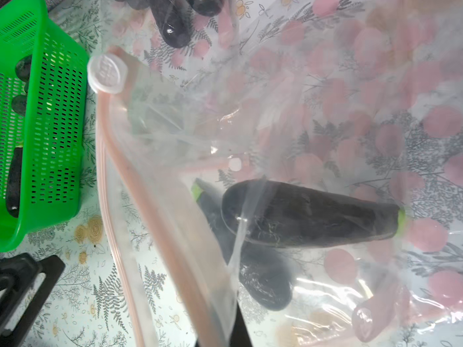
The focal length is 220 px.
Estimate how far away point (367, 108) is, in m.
0.216
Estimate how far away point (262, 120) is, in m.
0.260
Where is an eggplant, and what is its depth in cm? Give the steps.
Location: (13, 190)
Endpoints: (11, 215), (15, 147)
Span in pixels = √((15 − 11)² + (215 − 147)²) = 68 px
Physical span ≈ 13.2 cm
Distance = focal length × physical span / span in pixels = 220 × 13.2 / 68 = 42.7 cm
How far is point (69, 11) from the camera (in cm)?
47.3
